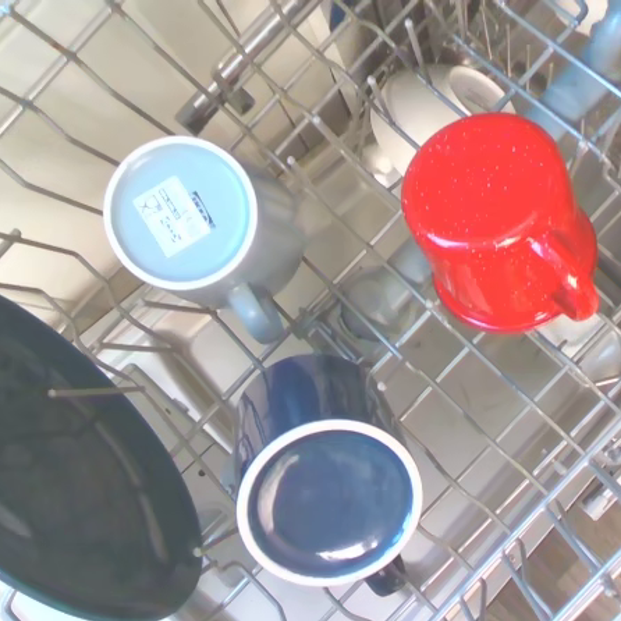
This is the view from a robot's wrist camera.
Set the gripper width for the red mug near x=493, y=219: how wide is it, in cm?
7.4 centimeters
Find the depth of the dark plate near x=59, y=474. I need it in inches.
15.9 inches
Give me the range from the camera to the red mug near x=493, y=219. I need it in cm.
37.9 centimeters
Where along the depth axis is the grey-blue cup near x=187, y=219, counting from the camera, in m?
0.412 meters
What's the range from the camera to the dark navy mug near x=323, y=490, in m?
0.387 meters
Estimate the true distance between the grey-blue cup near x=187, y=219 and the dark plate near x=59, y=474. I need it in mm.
137 millimeters
